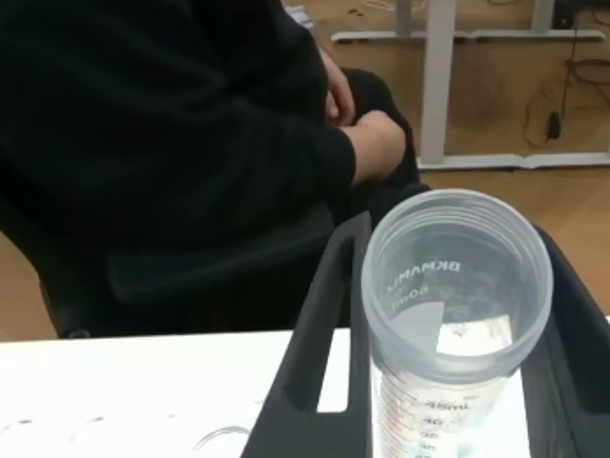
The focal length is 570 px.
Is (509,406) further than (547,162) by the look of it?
No

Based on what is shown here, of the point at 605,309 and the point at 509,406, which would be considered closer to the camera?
the point at 509,406

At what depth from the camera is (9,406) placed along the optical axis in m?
0.373

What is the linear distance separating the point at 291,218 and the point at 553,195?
49.36 inches

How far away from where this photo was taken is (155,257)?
0.547 meters

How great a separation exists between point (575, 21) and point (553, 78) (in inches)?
23.02

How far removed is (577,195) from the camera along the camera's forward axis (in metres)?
1.573

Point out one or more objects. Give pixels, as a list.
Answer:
- empty clear tube (454, 297)

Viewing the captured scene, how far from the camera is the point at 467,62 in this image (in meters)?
2.260

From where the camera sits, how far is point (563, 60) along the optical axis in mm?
2225

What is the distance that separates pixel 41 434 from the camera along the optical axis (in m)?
0.355

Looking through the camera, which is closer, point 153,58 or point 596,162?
point 153,58

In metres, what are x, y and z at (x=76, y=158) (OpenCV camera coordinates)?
(-0.177, -0.054, 0.480)

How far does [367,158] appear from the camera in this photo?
0.681 m

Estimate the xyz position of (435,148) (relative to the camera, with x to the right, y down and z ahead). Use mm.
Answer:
(387, -237, 1645)

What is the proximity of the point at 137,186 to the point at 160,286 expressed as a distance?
0.094 m

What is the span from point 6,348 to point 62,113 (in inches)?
6.95

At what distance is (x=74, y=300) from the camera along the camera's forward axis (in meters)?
0.610
